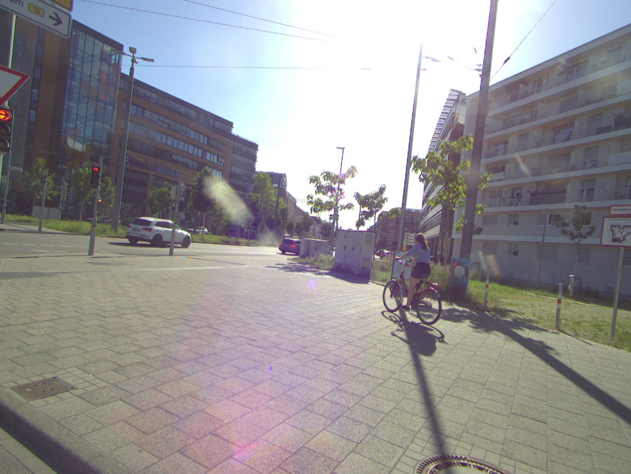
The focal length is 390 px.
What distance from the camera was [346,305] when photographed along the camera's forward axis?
853 centimetres

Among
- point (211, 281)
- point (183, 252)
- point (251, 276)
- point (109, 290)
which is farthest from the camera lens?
point (183, 252)

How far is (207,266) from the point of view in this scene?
14.3 m

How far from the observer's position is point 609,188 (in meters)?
32.2

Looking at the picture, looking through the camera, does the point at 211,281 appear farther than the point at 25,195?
No

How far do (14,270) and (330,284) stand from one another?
324 inches

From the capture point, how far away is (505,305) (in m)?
11.9

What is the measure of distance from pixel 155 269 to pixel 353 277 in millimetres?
7636

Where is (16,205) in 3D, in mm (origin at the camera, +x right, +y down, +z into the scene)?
(-41777, -4254, 54344)

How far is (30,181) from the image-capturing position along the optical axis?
48452 millimetres

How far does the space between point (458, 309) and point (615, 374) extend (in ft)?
15.1

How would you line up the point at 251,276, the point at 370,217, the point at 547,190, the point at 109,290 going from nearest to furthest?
the point at 109,290 < the point at 251,276 < the point at 370,217 < the point at 547,190

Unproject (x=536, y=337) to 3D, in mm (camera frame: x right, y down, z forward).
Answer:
(4132, 1811, 7257)

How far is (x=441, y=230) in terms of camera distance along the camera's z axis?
53.5 m

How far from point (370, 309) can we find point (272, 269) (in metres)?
7.82

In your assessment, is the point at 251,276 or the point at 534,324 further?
the point at 251,276

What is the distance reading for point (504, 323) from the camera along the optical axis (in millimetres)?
8373

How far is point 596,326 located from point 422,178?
759 centimetres

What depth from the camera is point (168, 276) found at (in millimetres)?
10425

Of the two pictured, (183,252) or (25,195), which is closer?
(183,252)

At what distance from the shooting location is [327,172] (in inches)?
920

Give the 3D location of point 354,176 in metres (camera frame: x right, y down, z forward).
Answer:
(2.48, -3.70, 24.85)

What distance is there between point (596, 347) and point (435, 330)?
9.49 feet
